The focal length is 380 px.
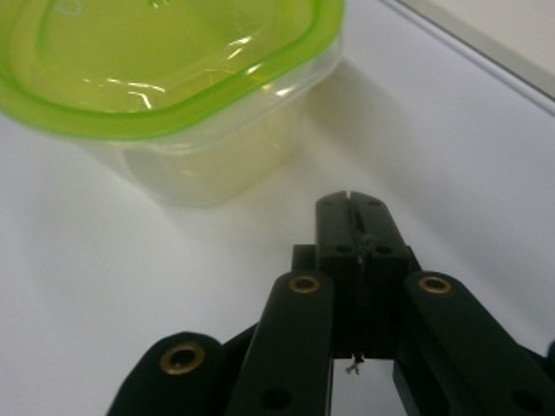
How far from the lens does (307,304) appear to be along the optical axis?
6.6cm

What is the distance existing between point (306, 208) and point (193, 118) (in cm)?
6.4

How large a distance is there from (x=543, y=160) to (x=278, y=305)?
0.441 ft

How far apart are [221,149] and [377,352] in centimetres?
10.7

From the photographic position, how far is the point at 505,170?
140mm

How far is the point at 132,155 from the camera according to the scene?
16.1 cm

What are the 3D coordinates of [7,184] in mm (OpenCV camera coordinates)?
(-107, -9, 160)

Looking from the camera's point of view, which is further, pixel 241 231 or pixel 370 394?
pixel 241 231

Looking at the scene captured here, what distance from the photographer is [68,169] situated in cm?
16.1

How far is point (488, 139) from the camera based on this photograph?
148 millimetres

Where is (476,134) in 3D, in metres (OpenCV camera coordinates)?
(0.083, -0.031, 0.150)

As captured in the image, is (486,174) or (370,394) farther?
(486,174)

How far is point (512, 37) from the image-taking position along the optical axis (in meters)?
0.157

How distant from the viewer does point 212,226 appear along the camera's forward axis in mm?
141

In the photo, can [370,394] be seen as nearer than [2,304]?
Yes

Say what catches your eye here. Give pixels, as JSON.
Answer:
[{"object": "yellow-green lid", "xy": [151, 85]}]

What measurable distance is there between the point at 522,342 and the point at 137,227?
136 mm

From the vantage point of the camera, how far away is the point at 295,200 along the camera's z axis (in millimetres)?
143
